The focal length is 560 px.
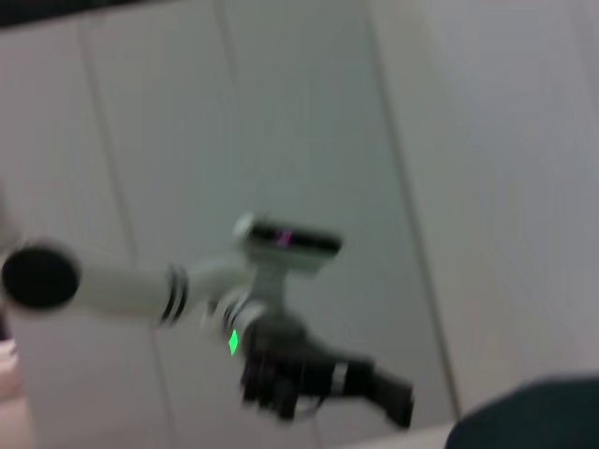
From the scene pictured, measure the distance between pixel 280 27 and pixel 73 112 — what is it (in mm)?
574

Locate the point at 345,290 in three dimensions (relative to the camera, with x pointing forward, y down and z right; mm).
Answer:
(1470, 166, 104)

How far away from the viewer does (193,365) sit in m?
1.48

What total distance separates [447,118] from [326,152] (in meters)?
0.43

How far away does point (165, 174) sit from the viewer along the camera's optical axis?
58.23 inches

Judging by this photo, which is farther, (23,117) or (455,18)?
(23,117)

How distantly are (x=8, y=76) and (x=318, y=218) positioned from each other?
0.87m

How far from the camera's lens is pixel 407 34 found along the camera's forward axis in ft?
4.12

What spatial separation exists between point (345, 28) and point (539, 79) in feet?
2.48

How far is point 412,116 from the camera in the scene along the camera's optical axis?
1.30 m

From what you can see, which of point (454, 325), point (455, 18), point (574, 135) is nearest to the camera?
point (574, 135)

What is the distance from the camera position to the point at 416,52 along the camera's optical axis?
121.8 cm

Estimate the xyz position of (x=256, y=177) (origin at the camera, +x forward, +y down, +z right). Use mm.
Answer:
(1475, -129, -128)

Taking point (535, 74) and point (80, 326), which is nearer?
point (535, 74)

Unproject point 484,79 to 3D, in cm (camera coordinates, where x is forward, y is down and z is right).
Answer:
(91.8, -23.6, 28.7)

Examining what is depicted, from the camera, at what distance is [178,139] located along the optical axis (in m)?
1.47

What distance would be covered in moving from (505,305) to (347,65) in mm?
734

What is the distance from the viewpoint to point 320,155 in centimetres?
146.6

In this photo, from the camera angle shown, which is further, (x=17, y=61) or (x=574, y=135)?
(x=17, y=61)

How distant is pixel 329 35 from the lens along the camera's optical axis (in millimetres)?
1442

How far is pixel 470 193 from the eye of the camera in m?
1.08

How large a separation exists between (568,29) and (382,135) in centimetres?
76.0

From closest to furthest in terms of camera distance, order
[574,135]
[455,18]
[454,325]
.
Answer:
[574,135] < [455,18] < [454,325]
